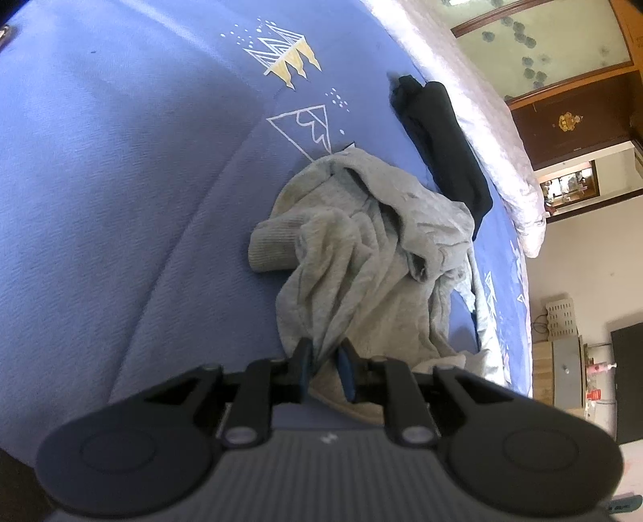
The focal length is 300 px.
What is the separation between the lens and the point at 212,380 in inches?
3.33

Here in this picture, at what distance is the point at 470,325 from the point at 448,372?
0.388 m

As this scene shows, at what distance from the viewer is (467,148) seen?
1.671 feet

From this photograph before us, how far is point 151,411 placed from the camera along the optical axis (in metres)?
0.061

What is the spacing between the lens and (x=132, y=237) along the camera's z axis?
0.431 feet

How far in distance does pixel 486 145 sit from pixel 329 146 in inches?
29.56

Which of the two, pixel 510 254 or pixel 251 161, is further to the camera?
pixel 510 254

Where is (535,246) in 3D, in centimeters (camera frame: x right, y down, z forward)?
(88.9, -12.3, 106.6)

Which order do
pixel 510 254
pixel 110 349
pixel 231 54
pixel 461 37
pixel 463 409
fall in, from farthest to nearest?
pixel 461 37, pixel 510 254, pixel 231 54, pixel 110 349, pixel 463 409

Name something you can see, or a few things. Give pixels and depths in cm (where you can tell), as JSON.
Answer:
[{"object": "wardrobe", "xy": [563, 52]}, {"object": "folded black garment", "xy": [438, 141], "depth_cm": 43.7}, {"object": "grey pants", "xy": [362, 257], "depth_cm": 17.7}, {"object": "blue bedspread", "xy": [101, 181], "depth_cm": 12.0}]

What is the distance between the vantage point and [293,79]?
25.9 centimetres

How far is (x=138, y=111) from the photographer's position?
0.140 metres

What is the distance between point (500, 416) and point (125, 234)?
172 millimetres

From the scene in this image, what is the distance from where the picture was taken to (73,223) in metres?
0.107

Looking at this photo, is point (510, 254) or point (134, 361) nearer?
point (134, 361)

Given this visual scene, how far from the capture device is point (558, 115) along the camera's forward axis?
1.736 m

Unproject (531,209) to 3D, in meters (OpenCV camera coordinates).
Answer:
(0.770, -0.251, 0.935)

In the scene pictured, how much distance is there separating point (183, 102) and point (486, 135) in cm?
88.6
